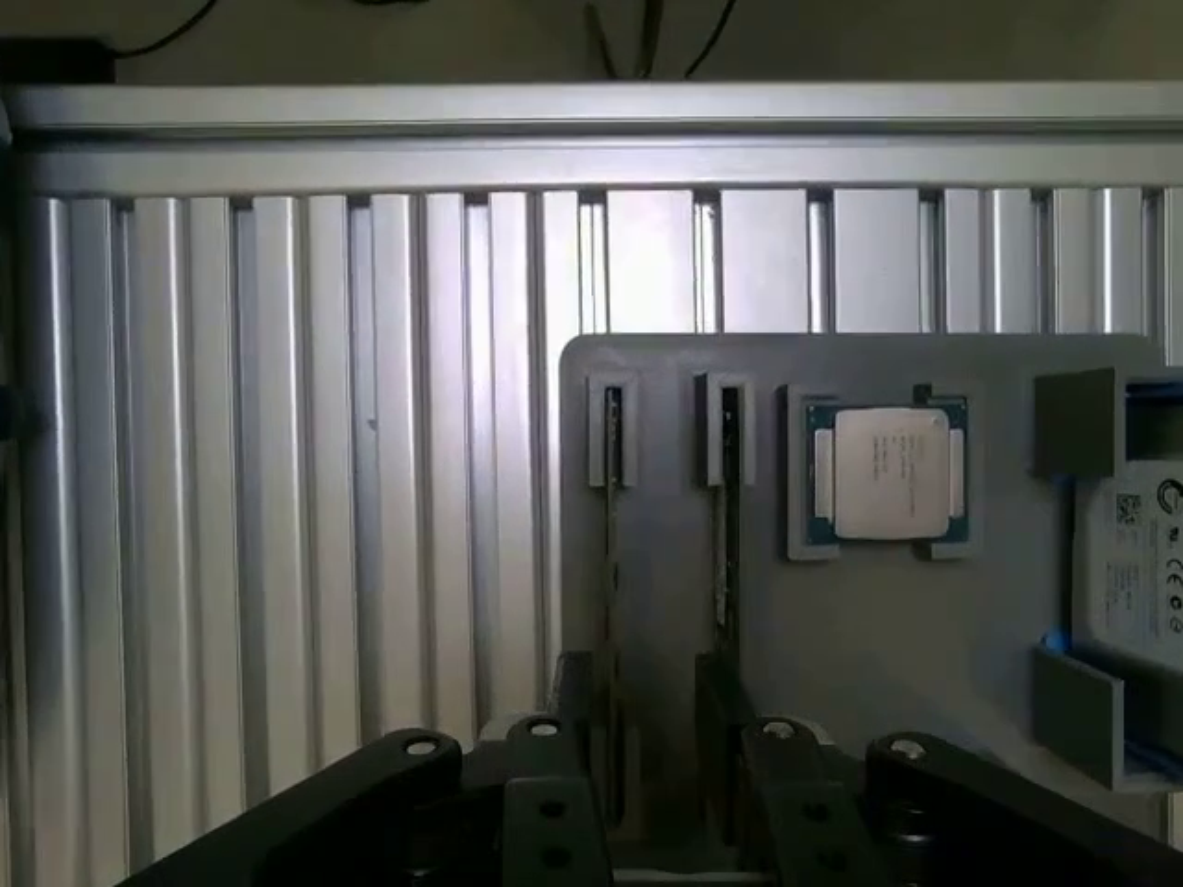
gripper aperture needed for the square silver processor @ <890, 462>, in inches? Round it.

Roughly 2 inches.

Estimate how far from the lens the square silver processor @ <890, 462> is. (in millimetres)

Approximately 232 millimetres.

